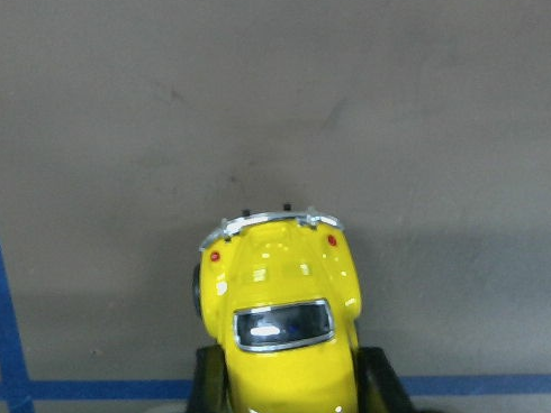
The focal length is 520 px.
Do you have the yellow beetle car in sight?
yes
